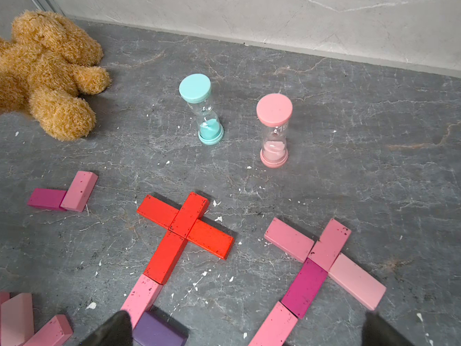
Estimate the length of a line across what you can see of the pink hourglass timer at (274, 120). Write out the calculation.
True size ≈ 10.6 cm
Edge pixels: (274, 93), (274, 167)
Size in pixels = 167 - 93 = 74 px
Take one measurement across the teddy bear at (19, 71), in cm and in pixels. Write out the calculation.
True size ≈ 18.8 cm
Edge pixels: (14, 111), (29, 11)
Size in pixels = √((29 - 14)² + (111 - 11)²) = 101 px
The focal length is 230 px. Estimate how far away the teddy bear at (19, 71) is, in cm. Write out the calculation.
Depth = focal length · true size / size in pixels = 230 · 18.8 / 101 = 42.8 cm
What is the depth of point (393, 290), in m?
0.278
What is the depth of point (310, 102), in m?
0.408
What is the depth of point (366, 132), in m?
0.371
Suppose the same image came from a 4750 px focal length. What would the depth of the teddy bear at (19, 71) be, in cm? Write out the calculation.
Depth = focal length · true size / size in pixels = 4750 · 18.8 / 101 = 884.2 cm
